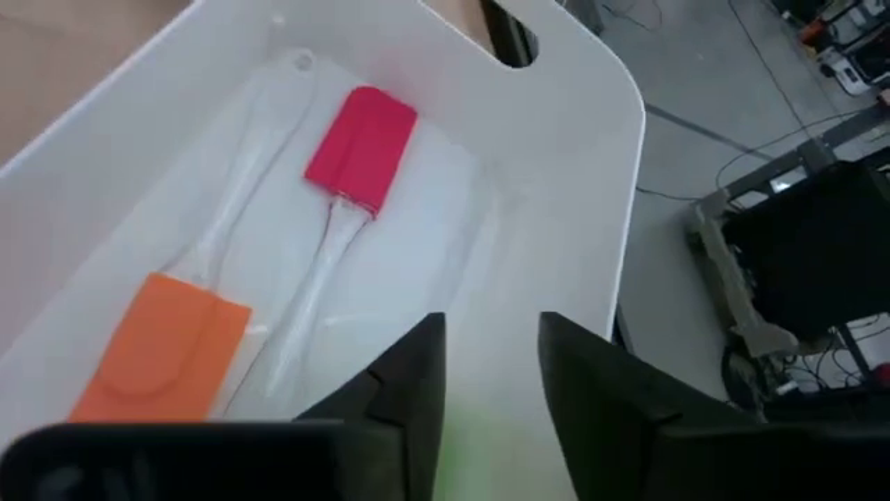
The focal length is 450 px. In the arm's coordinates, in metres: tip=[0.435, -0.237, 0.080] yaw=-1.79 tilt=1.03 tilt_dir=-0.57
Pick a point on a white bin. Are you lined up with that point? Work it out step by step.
White bin: pixel (492, 242)
Going straight down, the gripper lands at: (380, 397)
Error right in the picture: about 0.043 m
Error up in the picture: about 0.073 m
Picture right, in the arm's axes = (cos(yaw), sin(yaw)) = (cos(-1.79), sin(-1.79)) = (-0.217, -0.976)
Picture up, in the arm's axes = (-sin(yaw), cos(yaw)) = (0.976, -0.217)
Move = error right * picture right + error up * picture up = 0.043 * (-0.217, -0.976) + 0.073 * (0.976, -0.217) = (0.062, -0.058) m
Goal = tip + move = (0.435, -0.237) + (0.062, -0.058) = (0.497, -0.295) m
Distance to move = sqrt(0.062^2 + (-0.058)^2) = 0.085 m
Lined up (within 0.02 m)? 0.085 >= 0.02, so no
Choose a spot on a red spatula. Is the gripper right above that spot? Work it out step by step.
Red spatula: pixel (356, 159)
Going straight down, the gripper lands at: (380, 397)
Error right in the picture: about -0.024 m
Error up in the picture: about 0.095 m
Picture right, in the arm's axes = (cos(yaw), sin(yaw)) = (cos(-1.79), sin(-1.79)) = (-0.217, -0.976)
Picture up, in the arm's axes = (-sin(yaw), cos(yaw)) = (0.976, -0.217)
Move = error right * picture right + error up * picture up = -0.024 * (-0.217, -0.976) + 0.095 * (0.976, -0.217) = (0.098, 0.003) m
Goal = tip + move = (0.435, -0.237) + (0.098, 0.003) = (0.533, -0.234) m
Distance to move = sqrt(0.098^2 + 0.003^2) = 0.098 m
Lined up (within 0.02 m)? 0.098 >= 0.02, so no
